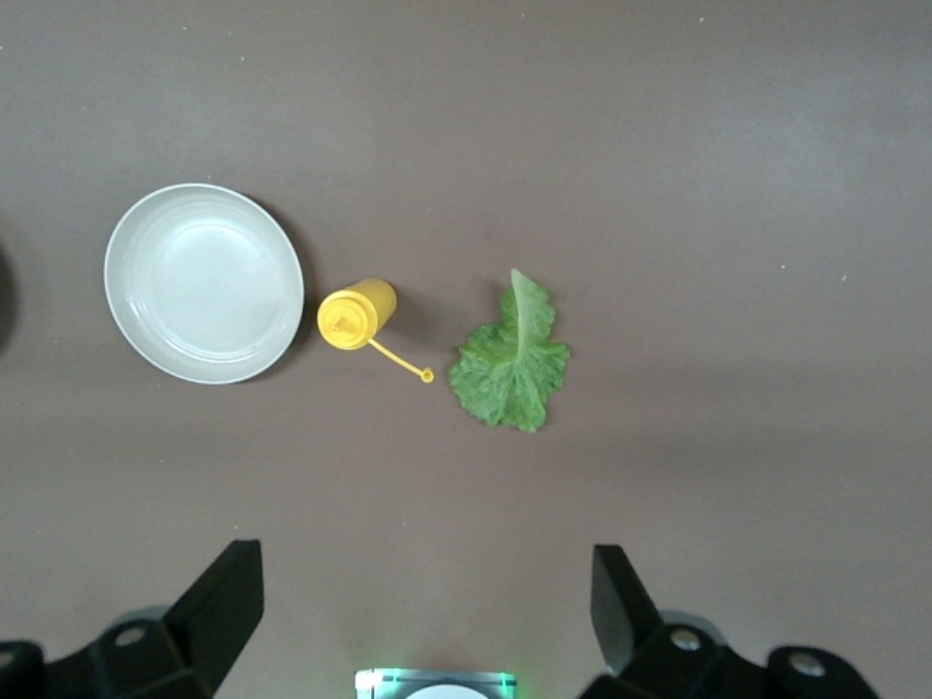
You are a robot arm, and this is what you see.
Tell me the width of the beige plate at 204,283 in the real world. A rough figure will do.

roughly 20cm

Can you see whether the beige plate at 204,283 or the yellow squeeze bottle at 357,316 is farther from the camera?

the beige plate

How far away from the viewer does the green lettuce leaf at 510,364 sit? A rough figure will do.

roughly 57cm

